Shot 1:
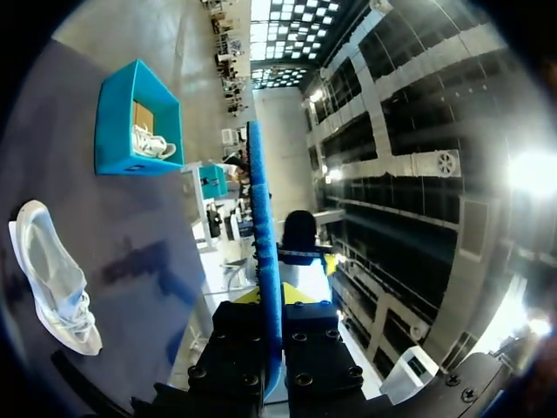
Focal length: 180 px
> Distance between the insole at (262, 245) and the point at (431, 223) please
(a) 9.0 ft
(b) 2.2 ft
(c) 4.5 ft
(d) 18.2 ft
d
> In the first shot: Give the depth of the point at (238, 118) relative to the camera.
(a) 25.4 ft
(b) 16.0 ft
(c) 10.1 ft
a
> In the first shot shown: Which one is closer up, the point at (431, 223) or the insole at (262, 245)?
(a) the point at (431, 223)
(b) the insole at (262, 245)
b
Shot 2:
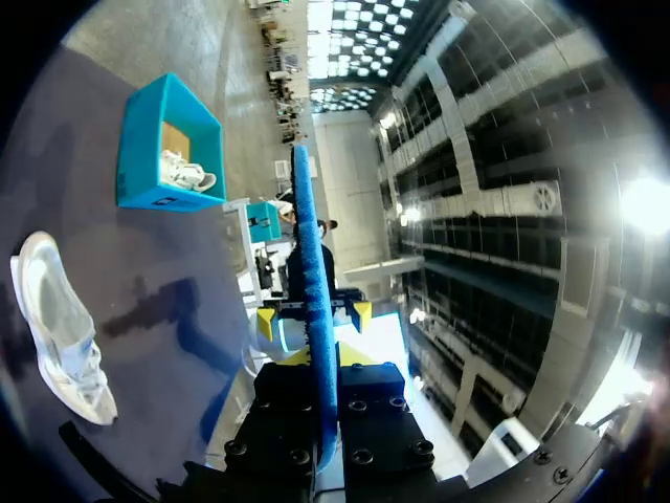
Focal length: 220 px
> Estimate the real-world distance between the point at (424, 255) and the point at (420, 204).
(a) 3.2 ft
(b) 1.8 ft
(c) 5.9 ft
c
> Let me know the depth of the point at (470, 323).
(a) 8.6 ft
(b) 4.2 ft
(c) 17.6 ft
c
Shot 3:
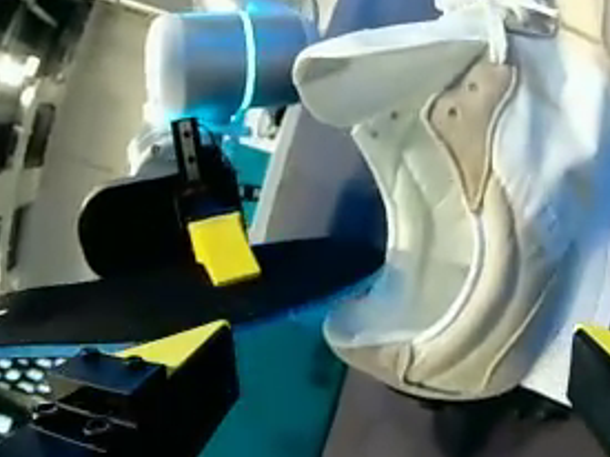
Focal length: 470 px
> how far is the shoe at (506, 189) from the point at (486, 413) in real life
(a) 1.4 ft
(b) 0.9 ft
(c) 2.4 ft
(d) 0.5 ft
d
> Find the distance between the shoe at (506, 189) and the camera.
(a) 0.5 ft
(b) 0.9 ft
a
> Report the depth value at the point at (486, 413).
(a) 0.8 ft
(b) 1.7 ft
a
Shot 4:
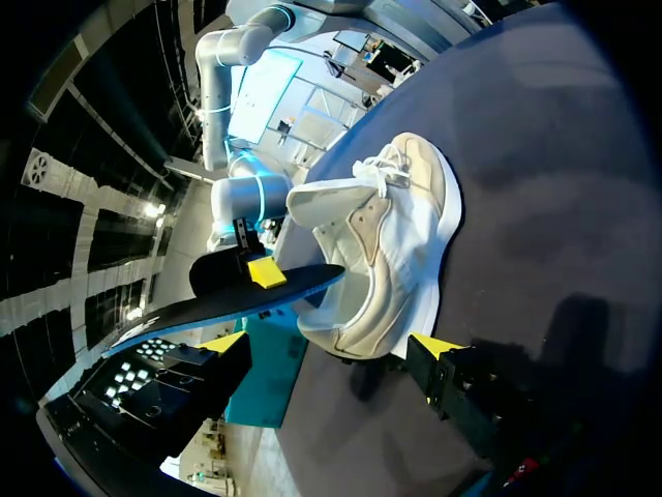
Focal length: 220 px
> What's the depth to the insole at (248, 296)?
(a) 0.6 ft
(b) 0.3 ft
a
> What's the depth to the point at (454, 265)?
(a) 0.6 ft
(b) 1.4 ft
a
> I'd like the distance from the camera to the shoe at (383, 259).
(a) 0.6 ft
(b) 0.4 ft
a
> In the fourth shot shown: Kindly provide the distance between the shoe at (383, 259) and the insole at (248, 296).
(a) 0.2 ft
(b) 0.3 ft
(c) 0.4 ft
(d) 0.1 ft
c
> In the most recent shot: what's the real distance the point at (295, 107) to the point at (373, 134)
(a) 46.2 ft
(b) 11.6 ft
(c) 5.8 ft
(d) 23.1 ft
b
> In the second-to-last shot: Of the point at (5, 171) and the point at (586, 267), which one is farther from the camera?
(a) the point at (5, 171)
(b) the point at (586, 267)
a
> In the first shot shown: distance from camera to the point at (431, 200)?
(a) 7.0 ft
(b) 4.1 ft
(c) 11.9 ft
c
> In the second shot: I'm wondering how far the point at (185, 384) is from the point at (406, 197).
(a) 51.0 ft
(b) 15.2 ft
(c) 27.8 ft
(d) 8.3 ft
c
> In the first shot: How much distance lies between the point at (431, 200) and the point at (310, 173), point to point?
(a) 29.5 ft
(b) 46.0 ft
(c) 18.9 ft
c
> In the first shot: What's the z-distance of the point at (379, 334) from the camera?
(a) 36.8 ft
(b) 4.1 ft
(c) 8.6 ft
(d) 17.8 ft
d
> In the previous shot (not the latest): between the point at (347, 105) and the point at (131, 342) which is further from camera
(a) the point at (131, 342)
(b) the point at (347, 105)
b
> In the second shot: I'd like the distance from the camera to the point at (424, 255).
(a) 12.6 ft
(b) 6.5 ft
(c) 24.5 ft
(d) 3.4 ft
c
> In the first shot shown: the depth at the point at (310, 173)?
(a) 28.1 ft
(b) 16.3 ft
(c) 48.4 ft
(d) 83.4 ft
a
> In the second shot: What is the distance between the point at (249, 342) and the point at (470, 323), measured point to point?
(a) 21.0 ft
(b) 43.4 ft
a
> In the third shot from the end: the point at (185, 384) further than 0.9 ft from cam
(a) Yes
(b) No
a
